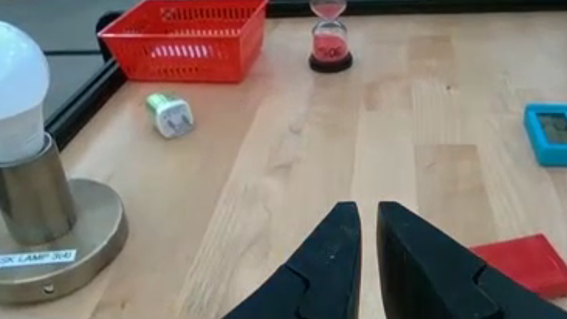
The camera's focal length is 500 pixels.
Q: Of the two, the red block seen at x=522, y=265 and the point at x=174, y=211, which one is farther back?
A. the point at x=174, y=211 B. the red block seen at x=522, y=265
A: A
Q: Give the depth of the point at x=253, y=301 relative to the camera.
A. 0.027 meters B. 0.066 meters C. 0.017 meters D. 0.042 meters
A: B
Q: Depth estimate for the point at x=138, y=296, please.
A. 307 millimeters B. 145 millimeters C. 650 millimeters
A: A
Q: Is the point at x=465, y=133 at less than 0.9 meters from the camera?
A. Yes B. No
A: A
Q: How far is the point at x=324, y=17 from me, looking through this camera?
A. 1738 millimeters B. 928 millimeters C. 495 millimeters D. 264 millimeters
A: C
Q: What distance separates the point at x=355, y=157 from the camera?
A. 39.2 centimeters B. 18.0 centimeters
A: A
